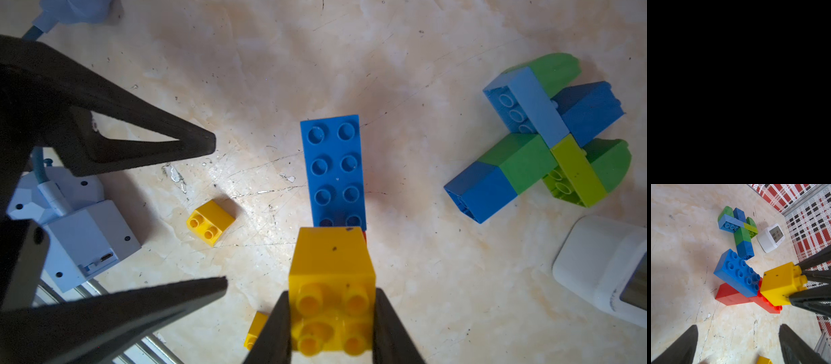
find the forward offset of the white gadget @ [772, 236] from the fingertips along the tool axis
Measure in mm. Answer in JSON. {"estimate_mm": 303}
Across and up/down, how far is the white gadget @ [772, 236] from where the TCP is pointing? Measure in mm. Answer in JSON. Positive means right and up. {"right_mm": 117, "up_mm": 34}
